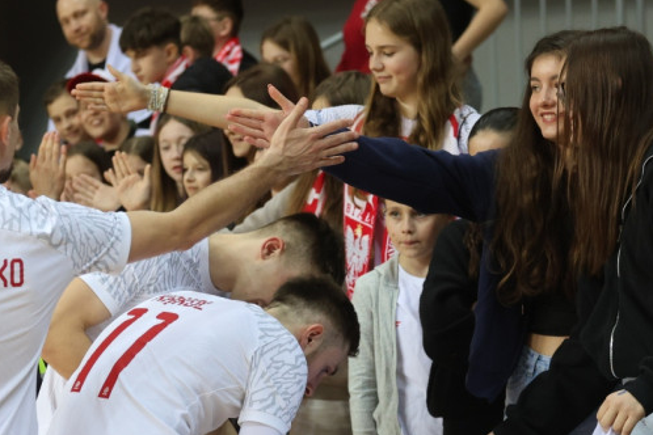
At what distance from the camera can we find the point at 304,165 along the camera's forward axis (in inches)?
263

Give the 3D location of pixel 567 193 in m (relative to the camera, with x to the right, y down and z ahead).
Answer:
(0.55, -0.06, 6.88)

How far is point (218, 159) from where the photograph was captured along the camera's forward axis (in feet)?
33.2

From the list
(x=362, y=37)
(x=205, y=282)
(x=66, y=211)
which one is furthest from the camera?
(x=362, y=37)

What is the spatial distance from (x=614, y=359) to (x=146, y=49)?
682 centimetres

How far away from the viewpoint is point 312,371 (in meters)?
6.70

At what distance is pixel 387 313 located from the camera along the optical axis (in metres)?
8.65

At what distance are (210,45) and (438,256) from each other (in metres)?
5.97

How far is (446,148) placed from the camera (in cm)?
902

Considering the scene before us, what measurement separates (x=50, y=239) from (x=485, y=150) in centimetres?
195

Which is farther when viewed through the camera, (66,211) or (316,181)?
(316,181)

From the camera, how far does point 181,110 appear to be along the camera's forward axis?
291 inches

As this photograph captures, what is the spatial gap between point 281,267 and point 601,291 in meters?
1.14

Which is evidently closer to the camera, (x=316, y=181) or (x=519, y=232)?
(x=519, y=232)

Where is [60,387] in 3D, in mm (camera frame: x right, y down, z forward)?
(-678, 434, 7642)

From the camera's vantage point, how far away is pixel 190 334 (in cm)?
622

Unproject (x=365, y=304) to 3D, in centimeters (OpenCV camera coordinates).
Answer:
(11, 25, 876)

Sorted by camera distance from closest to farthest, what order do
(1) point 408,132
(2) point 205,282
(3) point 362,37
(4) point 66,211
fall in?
(4) point 66,211 → (2) point 205,282 → (1) point 408,132 → (3) point 362,37

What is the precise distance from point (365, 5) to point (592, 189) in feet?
20.4

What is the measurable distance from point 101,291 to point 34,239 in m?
1.39

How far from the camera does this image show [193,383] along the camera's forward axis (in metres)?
6.16

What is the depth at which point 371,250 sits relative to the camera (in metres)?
9.42
